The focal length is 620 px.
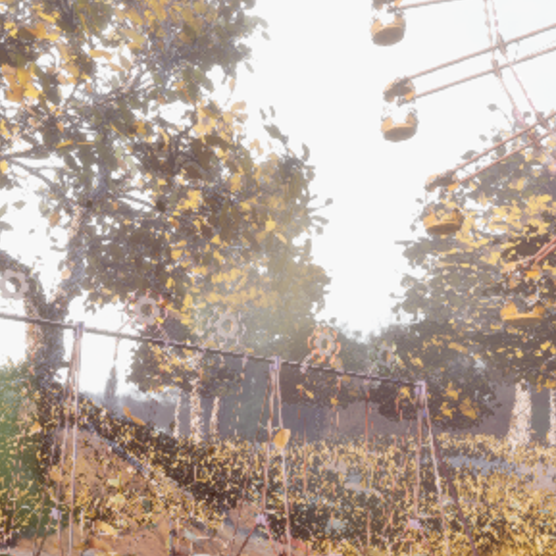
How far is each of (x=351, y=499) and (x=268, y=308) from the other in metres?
26.4

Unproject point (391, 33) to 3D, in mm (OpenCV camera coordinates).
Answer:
(5355, -12403, 35090)

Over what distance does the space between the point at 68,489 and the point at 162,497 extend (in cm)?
331

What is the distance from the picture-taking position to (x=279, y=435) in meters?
12.3

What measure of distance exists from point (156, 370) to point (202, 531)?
3388 cm

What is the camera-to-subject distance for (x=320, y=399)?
55.1m

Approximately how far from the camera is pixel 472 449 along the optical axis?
6493 centimetres

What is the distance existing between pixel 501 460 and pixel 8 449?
163ft

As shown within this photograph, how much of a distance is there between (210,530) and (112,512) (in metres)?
3.56

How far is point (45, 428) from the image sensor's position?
2084 centimetres

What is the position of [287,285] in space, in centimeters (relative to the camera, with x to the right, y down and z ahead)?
(24, 62, 3719)

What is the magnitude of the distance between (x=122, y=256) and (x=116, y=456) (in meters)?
28.6

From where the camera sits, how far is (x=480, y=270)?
8138 centimetres

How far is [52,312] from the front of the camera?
29309mm

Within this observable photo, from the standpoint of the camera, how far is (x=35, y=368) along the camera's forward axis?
27.6m

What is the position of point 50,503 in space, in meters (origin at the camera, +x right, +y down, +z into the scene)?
(-7.27, 7.24, 18.15)

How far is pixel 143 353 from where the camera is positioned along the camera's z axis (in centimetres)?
5601

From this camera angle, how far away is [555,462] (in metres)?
61.8
